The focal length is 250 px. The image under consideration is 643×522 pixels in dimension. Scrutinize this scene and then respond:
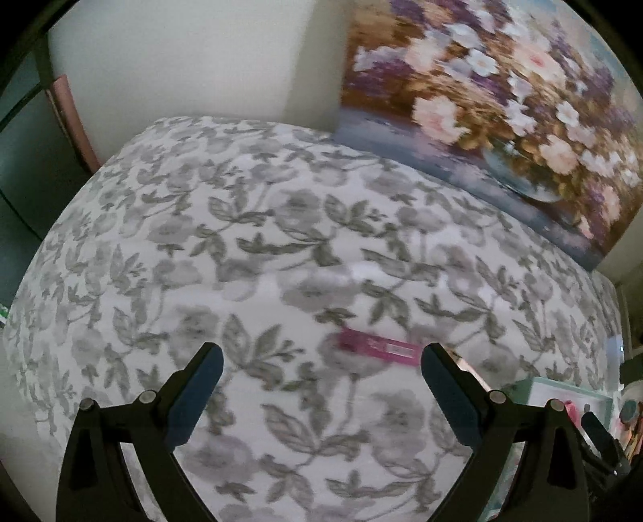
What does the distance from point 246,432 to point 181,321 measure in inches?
4.95

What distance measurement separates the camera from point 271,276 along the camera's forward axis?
0.241 meters

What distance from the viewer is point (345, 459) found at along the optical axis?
0.559 ft

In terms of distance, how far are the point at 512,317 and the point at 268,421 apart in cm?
29.6

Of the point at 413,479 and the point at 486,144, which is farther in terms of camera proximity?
the point at 486,144

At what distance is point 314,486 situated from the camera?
15.7 centimetres

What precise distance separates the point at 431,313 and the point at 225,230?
0.819 feet

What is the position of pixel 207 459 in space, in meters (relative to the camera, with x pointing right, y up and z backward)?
(-0.103, -0.167, -0.160)

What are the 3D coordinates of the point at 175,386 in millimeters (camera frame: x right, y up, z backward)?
(-52, -40, -71)

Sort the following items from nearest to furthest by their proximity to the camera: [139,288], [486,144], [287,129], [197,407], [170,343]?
[197,407]
[170,343]
[139,288]
[486,144]
[287,129]

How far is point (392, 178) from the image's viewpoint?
33.1 cm

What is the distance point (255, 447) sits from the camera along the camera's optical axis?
0.172 m

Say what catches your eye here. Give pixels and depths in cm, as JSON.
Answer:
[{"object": "flowered cloth", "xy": [281, 241], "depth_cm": 27.1}, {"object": "pink stick", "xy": [376, 348], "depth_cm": 21.0}]

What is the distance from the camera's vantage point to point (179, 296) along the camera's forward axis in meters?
0.232

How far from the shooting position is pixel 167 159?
0.351 meters

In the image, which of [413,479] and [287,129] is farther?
[287,129]

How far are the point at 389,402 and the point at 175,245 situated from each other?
0.952 feet

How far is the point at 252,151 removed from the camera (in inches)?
13.85
